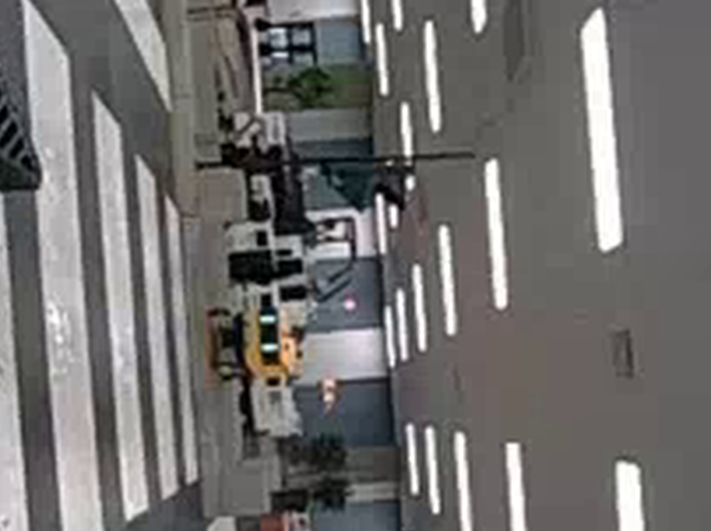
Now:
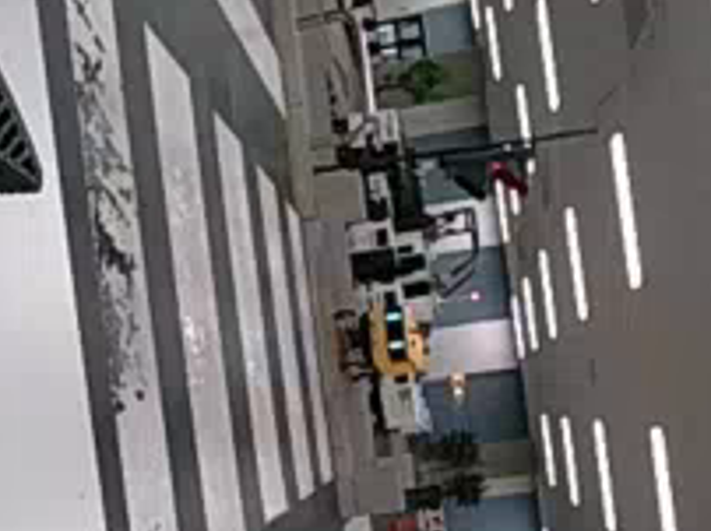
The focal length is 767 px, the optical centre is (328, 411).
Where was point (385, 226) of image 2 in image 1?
[265, 228]
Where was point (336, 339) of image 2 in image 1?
[208, 338]
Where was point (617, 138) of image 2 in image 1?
[492, 165]
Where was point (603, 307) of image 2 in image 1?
[470, 324]
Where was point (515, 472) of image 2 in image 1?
[380, 479]
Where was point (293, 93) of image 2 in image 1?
[180, 84]
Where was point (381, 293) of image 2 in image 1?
[257, 294]
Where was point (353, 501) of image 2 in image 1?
[218, 501]
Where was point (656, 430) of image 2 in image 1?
[513, 446]
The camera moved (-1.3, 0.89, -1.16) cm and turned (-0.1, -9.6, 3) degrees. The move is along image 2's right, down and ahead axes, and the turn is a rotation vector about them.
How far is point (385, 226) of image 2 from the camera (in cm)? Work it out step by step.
Match in image 1: (265, 228)
Lens distortion: small
With the camera's turn undone = (265, 228) rotated by (0.1, 9.6, -3) degrees = (384, 227)
Disparity in x = 384 − 385 = -1 px, too small to triangulate
Depth ≈ 900.2 cm
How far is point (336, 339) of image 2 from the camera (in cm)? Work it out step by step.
Match in image 1: (208, 338)
Lens distortion: small
With the camera's turn undone = (208, 338) rotated by (0.1, 9.6, -3) degrees = (334, 341)
Disparity in x = 334 − 336 = -2 px, too small to triangulate
Depth ≈ 712.9 cm
